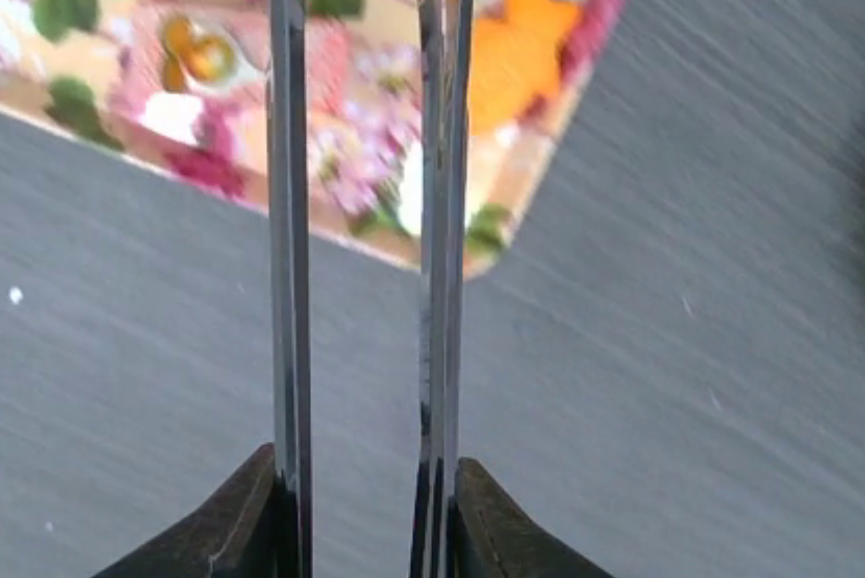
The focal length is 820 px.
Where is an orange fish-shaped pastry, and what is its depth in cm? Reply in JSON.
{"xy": [515, 46], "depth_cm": 27.6}
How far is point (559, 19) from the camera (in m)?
0.280
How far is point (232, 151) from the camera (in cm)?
28.8
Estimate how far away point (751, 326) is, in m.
0.349
